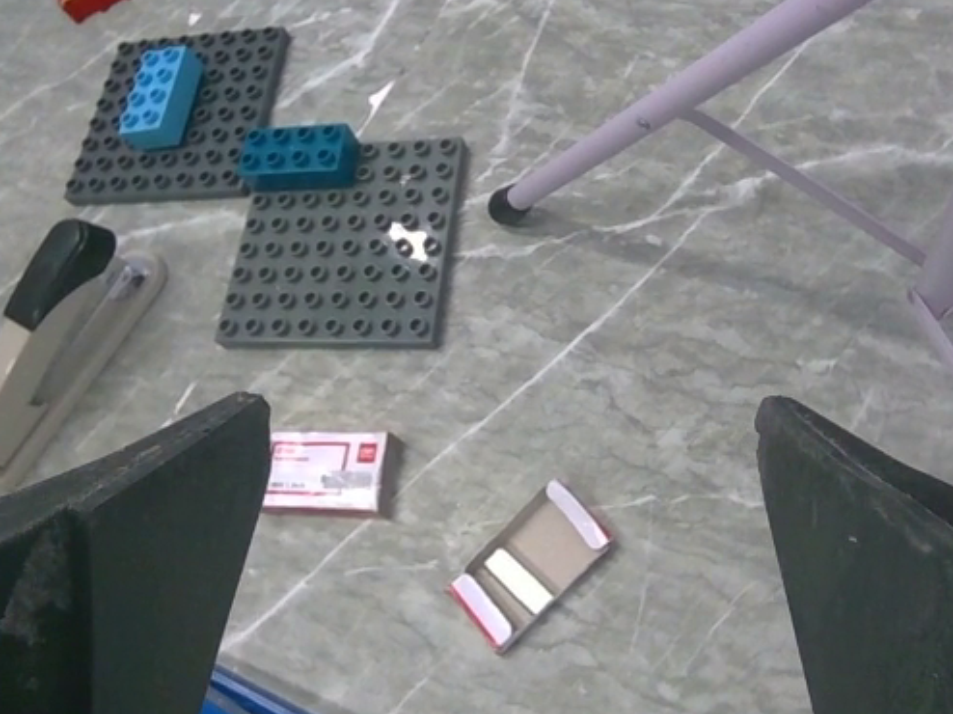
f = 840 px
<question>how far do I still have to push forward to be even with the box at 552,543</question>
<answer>Approx. 8.1 cm.</answer>
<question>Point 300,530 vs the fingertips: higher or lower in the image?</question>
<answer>In the image, point 300,530 appears lower than the fingertips.</answer>
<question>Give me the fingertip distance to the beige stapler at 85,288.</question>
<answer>It's 39.5 cm.</answer>
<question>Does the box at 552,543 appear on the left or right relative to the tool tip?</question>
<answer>Hmm, right.</answer>
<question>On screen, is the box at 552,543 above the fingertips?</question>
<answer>No.</answer>
